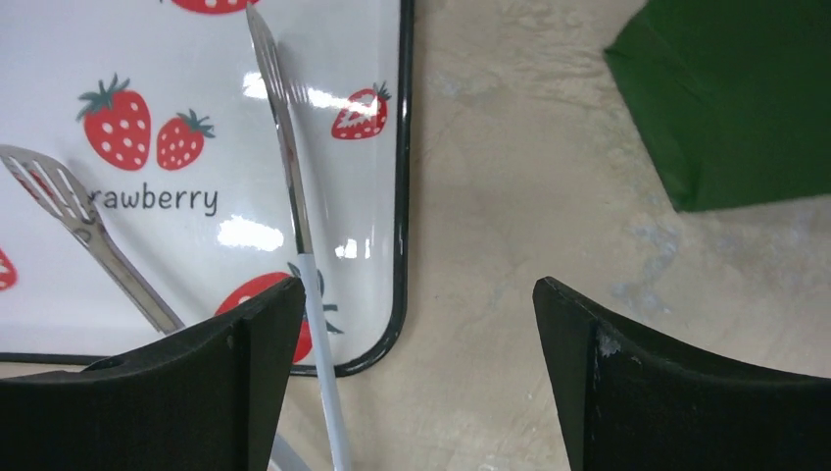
**Question:** Can you tell me which way the gripper should slide sideways to line up with the tray located at (163, 137)?
**Answer:** Left

**Question:** Does the gripper move away from the slotted metal utensil located at (41, 174) when it travels right? Return a boolean.
**Answer:** True

